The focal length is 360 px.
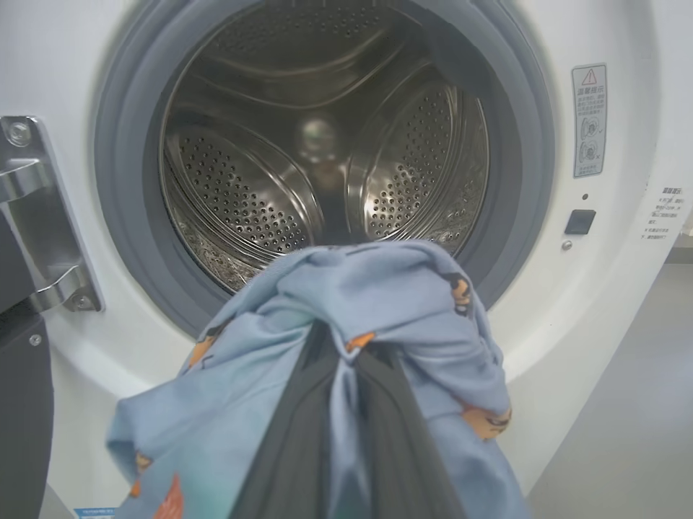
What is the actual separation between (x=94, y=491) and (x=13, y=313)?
0.802 ft

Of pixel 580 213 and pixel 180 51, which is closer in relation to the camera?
pixel 180 51

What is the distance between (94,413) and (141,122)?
0.244m

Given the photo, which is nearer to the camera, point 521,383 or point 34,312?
point 34,312

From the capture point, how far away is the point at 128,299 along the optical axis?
0.893ft

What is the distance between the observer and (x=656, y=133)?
242 mm

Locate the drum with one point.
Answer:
[242, 188]

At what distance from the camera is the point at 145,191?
0.236m

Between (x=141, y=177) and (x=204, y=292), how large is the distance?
117 millimetres

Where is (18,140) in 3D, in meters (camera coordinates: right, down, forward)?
(-0.192, -0.070, 0.202)

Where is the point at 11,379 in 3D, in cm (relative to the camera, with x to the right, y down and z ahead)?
(-18.9, 6.8, 19.8)

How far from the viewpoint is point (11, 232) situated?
19.8cm

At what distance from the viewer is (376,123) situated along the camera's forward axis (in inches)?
21.52

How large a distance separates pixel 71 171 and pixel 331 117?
1.224 ft

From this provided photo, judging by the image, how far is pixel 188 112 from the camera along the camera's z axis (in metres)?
0.501

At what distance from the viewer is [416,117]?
55.5 centimetres

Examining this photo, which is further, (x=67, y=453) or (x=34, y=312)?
(x=67, y=453)

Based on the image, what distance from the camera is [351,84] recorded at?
49.9 centimetres

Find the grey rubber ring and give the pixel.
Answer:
(125, 215)
